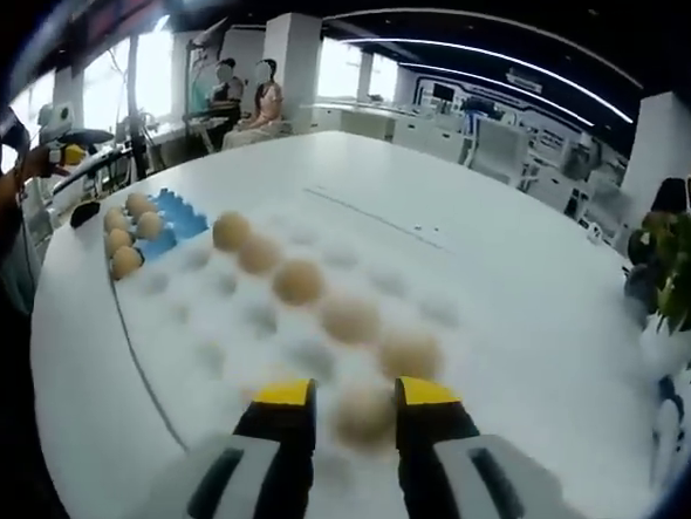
- Find the depth of the surface at <544, 199>. Answer in m. Format: JSON
- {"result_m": 1.69}
- More than 3 m between the camera and the surface at <356, 90>? Format: JSON
- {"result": true}
- Under 8 m from the camera, the surface at <440, 61>? Format: JSON
- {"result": true}
- Estimate the distance that separates the surface at <544, 199> and the surface at <313, 396>. Answer in m. Format: JSON
- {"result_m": 2.51}
- Checking: how far is the surface at <313, 396> from my camera right now (m)? Format: JSON
- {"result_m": 0.09}
- Tell me which of the surface at <508, 94> and the surface at <449, 191> sits nearer to the lens. Format: JSON
- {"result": "surface at <449, 191>"}
